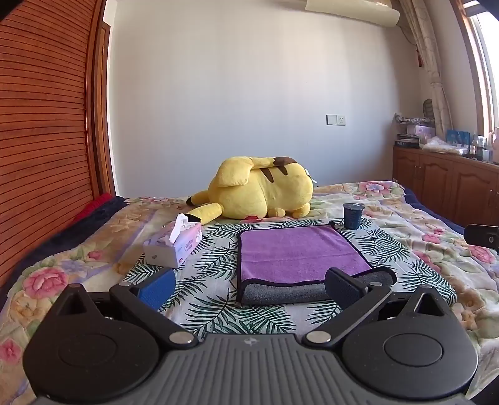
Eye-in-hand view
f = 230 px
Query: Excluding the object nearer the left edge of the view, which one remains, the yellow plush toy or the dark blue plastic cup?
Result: the dark blue plastic cup
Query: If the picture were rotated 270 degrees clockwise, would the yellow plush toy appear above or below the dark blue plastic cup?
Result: below
